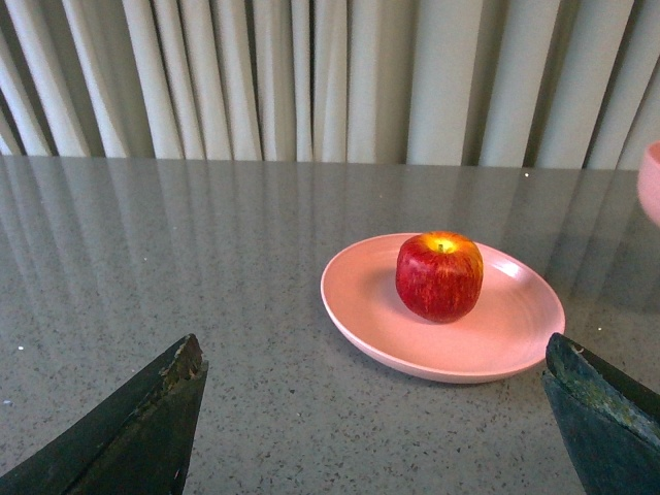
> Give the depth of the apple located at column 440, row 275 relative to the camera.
~0.301 metres
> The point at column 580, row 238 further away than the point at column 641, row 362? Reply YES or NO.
YES
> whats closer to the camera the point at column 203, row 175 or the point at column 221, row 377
the point at column 221, row 377
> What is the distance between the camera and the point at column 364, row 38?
~0.617 metres
